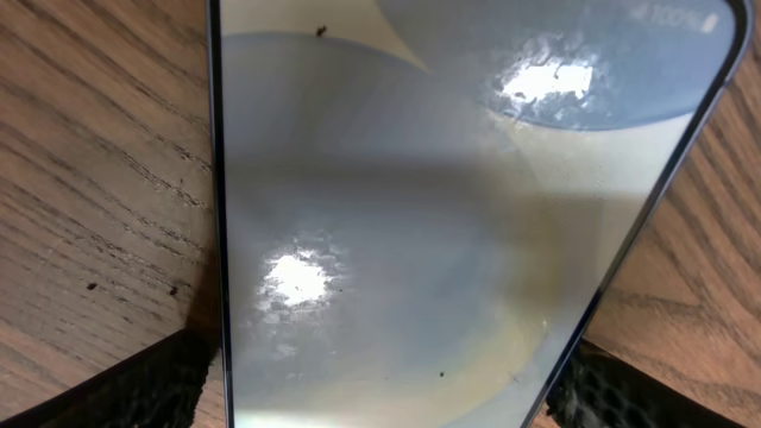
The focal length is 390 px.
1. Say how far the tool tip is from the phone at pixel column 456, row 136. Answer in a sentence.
The phone at pixel column 456, row 136 lies roughly 58 mm from the fingertips.
